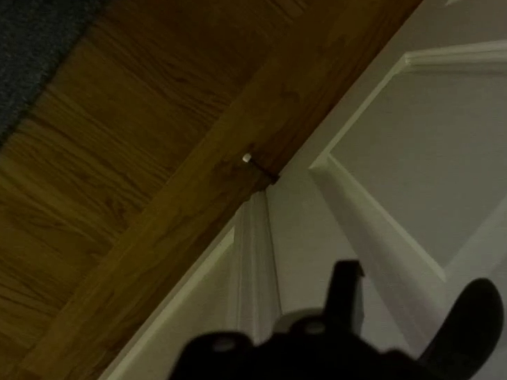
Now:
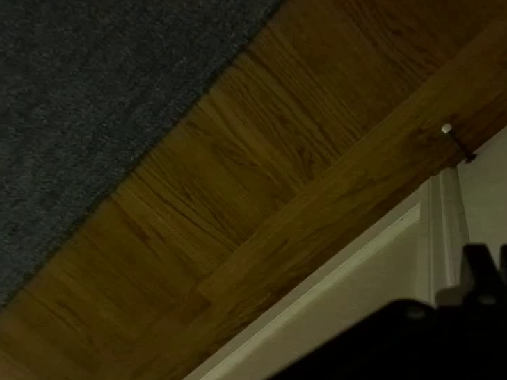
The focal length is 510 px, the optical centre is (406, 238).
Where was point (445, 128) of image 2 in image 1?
[245, 157]
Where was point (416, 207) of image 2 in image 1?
[230, 232]
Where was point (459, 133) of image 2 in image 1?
[259, 160]
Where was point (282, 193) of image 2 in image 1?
[98, 247]
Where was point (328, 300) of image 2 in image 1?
[163, 333]
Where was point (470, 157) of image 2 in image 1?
[275, 178]
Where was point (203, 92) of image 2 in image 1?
out of view
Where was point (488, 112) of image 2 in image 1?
[281, 137]
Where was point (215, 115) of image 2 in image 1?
[7, 183]
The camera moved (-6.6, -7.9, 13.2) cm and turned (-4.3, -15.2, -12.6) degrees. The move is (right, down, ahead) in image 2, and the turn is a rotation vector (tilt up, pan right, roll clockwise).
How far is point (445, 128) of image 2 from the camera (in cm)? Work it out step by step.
In image 1: (245, 157)
Lens distortion: small
With the camera's turn undone = (245, 157) rotated by (4.3, 15.2, 12.6) degrees = (408, 104)
Parallax in x = 408 - 445 = -37 px
Pixels from centre = 408 - 406 = 2 px
Depth = (focal length * move right - pixels from centre * move ahead) / parallax = (510 * (-6.6) - 2 * 13.2) / (-37) = (-3366 - 26.4) / (-37) = -3392.4 / (-37) = 91.7 cm
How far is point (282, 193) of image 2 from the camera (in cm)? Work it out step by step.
In image 1: (98, 247)
Lens distortion: small
With the camera's turn undone = (98, 247) rotated by (4.3, 15.2, 12.6) degrees = (267, 163)
Parallax in y = 163 - 193 = -30 px
Pixels from centre = 163 - 238 = -75 px
Depth = (focal length * move down - pixels from centre * move ahead) / parallax = (510 * (-7.9) - (-75) * 13.2) / (-30) = (-4029 - (-990)) / (-30) = -3039 / (-30) = 101.3 cm
